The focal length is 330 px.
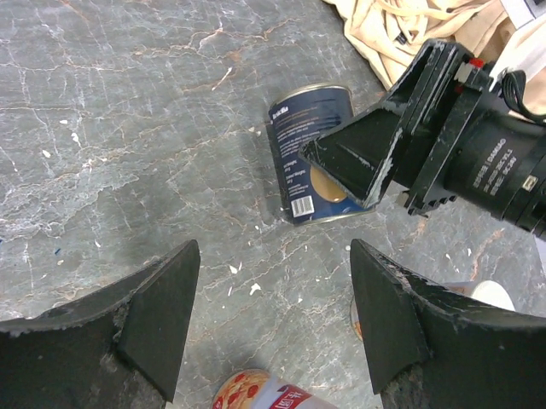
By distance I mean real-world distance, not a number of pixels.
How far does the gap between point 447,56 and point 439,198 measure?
0.090 meters

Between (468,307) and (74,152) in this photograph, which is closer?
(468,307)

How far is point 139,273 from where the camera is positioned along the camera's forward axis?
4.04 inches

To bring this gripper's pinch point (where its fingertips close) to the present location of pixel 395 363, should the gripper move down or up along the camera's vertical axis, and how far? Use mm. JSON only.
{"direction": "down", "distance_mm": 25}

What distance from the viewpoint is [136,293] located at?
0.287ft

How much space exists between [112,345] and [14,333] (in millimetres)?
28

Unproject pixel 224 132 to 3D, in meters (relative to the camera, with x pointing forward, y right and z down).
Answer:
(0.295, -0.047, -0.063)

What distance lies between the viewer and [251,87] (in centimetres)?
31.8

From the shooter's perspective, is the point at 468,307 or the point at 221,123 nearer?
the point at 468,307

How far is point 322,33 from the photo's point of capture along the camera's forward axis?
380 mm

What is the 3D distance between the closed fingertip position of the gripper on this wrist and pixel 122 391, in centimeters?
8.4

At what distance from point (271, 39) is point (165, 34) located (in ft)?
0.357

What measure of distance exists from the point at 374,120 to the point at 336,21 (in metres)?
0.246

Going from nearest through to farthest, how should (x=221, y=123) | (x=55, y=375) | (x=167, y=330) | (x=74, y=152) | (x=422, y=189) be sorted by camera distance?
(x=55, y=375) → (x=167, y=330) → (x=422, y=189) → (x=74, y=152) → (x=221, y=123)

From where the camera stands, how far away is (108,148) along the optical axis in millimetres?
246

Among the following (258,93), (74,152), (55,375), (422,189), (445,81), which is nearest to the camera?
(55,375)

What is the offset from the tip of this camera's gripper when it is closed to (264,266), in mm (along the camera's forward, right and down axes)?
(141, -9, 35)

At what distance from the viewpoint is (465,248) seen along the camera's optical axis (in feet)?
1.431

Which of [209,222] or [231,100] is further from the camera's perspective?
[231,100]

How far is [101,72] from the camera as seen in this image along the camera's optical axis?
0.829ft

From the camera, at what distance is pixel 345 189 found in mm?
227

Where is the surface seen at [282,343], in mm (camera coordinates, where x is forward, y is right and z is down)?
(285, 4, 120)

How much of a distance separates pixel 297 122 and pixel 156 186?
0.397ft

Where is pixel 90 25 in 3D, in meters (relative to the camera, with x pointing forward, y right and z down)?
(0.255, -0.146, -0.139)

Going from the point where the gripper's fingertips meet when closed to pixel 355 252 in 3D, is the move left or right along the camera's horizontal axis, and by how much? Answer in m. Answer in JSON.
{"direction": "right", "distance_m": 0.034}

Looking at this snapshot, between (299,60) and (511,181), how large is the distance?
0.251 meters

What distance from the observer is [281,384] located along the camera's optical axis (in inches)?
8.77
